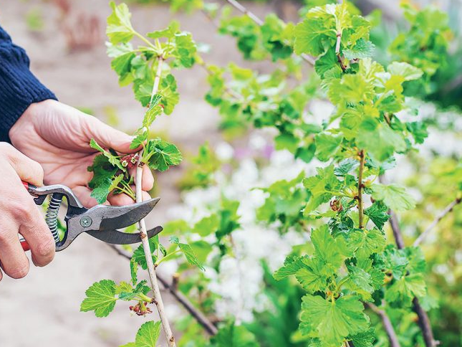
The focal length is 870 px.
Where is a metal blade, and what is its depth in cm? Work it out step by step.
Position in the image: (122, 236)
Endpoints: (86, 231), (163, 229)
Size in the image = √((163 − 86)² + (231 − 229)²) = 77 px
True size ≈ 6.9 cm
Distance from the camera = focal length × true size / size in the image = 870 × 6.9 / 77 = 78.0 cm
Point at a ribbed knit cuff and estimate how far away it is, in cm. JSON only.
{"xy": [2, 92], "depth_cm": 84.8}
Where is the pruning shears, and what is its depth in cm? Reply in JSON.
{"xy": [82, 220], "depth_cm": 75.5}
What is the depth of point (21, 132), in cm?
84.8
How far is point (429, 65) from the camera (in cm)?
90.8
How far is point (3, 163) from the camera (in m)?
0.699
